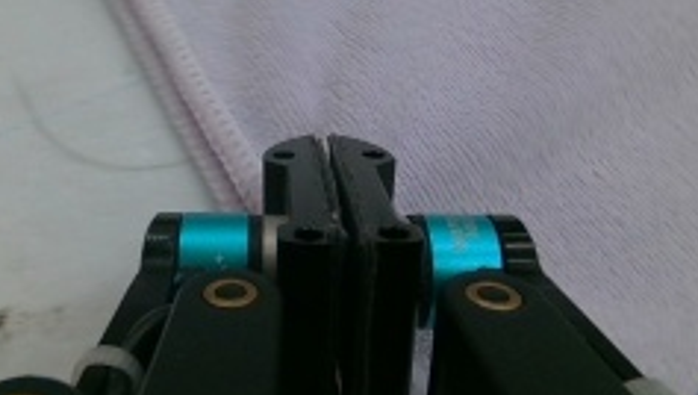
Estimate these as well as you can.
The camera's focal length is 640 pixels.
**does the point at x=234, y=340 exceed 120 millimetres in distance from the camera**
no

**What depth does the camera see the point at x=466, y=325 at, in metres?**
around 0.07 metres

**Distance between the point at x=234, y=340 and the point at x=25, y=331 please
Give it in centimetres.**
around 6 centimetres

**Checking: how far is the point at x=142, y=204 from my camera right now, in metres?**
around 0.12 metres

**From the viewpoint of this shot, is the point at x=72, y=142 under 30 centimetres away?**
yes

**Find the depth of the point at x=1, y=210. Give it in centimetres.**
around 11 centimetres

